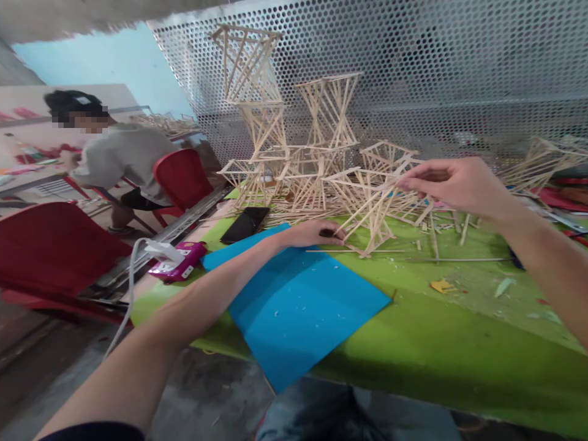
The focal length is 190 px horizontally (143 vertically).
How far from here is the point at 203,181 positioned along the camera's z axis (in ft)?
5.416

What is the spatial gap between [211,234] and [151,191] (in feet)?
3.443

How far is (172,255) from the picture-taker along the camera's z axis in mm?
357

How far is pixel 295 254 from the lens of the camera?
393mm

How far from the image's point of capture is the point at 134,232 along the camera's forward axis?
1945mm

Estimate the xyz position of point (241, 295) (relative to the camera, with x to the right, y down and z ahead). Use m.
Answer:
(-0.088, 0.167, 0.326)

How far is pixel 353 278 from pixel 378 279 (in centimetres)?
4.4

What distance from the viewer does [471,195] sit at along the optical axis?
0.714 feet

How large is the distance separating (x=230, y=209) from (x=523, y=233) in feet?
1.911

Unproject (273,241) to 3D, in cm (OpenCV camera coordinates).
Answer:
(-3.7, 5.2, 36.0)

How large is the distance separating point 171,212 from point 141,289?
1.316m

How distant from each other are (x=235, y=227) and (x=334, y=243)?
664 millimetres

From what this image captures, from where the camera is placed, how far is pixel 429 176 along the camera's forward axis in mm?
274

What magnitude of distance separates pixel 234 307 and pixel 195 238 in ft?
0.843

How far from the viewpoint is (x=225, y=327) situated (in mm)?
297

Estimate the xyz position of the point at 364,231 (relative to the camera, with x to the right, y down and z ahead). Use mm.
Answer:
(159, 33, 429)

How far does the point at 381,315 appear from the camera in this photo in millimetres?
273

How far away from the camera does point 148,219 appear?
7.182 ft
